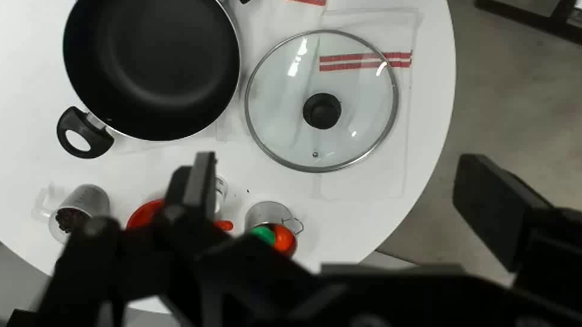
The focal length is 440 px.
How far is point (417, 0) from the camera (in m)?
0.655
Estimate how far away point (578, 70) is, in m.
1.502
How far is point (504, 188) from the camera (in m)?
0.133
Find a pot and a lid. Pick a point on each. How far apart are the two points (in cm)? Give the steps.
Pot: pixel (152, 55), depth ≈ 69.7 cm
Lid: pixel (281, 105), depth ≈ 72.6 cm
Offset across the image ≈ 22.2 cm
Depth offset = 72.6 - 69.7 = 2.9 cm
Straight-line distance = √(offset across the image² + depth offset²) = √(22.2² + 2.9²) = 22.4 cm
